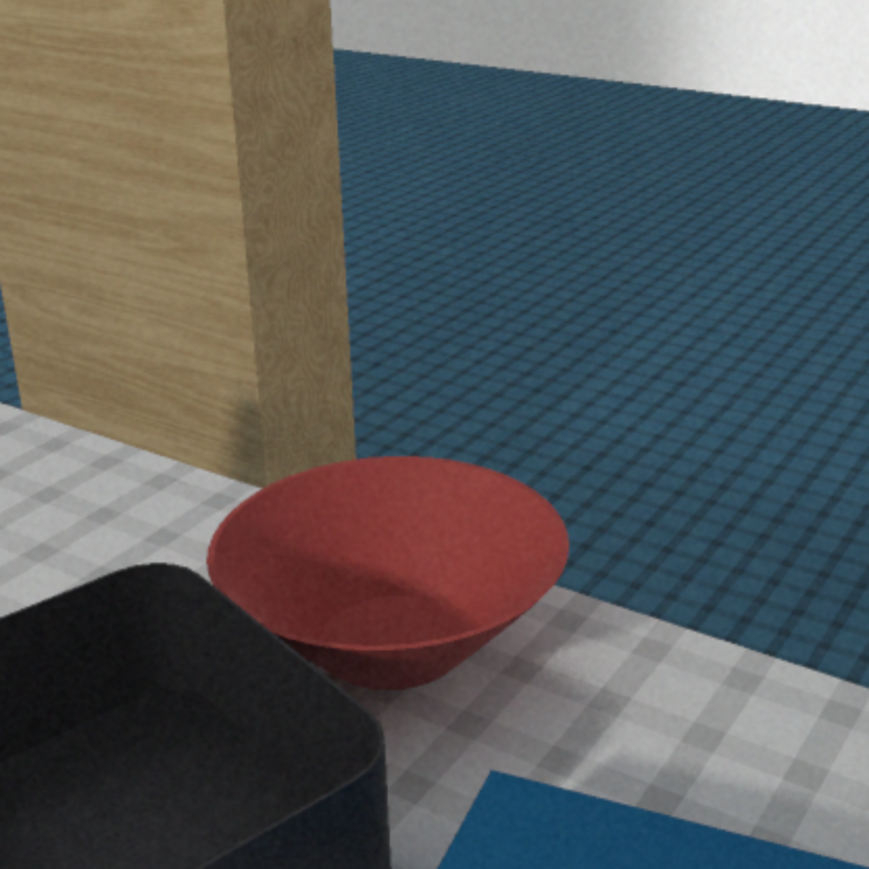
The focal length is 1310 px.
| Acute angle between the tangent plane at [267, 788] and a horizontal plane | 0 deg |
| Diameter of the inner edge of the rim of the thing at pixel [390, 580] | 7.2 inches |
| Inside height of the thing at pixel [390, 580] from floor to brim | 2.4 inches |
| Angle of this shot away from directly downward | 63 deg |
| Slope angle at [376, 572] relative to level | 49 deg |
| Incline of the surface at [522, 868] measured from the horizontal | 0 deg |
